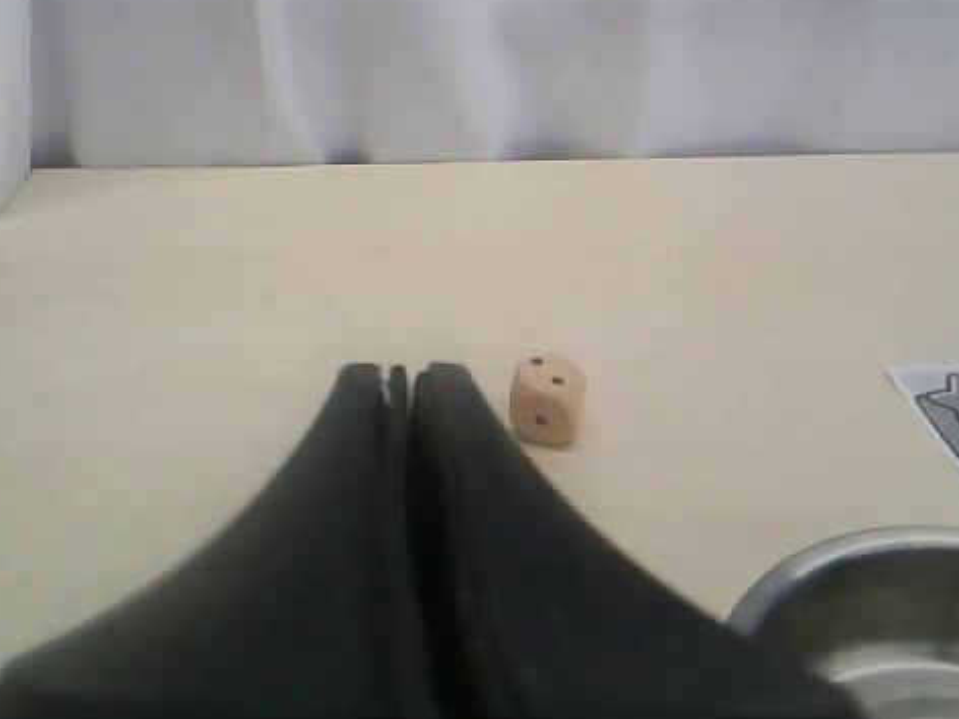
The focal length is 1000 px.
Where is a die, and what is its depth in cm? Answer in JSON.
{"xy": [547, 399], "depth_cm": 42.3}
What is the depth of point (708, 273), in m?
0.561
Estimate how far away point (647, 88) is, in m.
0.676
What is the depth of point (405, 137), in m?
0.688
